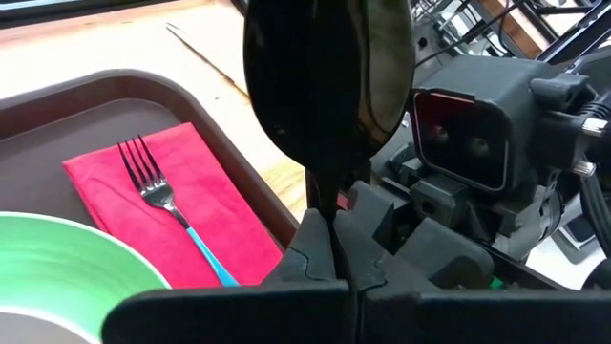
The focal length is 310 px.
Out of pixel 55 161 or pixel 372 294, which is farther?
pixel 55 161

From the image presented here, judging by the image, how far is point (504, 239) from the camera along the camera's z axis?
145 millimetres

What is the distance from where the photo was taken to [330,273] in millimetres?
65

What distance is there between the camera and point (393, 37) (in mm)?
79

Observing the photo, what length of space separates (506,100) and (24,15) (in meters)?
0.425

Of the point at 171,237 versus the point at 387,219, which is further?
the point at 171,237

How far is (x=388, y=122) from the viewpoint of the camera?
0.089m

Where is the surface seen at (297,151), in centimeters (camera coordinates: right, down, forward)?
(-0.3, -0.7, 9.1)

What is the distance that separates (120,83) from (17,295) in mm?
205

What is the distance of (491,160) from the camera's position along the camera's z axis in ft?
0.441

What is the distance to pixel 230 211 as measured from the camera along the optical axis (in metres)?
0.306

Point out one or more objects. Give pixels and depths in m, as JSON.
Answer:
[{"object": "red napkin", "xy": [152, 215], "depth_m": 0.276}, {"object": "fork", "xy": [152, 182], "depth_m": 0.285}, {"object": "black spoon", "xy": [328, 77], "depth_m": 0.082}]

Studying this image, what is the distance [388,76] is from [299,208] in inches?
10.75

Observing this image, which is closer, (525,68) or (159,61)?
(525,68)

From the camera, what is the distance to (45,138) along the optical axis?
0.896ft

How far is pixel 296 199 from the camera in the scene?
13.90 inches

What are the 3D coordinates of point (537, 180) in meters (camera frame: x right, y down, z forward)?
(0.112, 0.003, 0.148)

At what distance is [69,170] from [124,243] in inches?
3.03
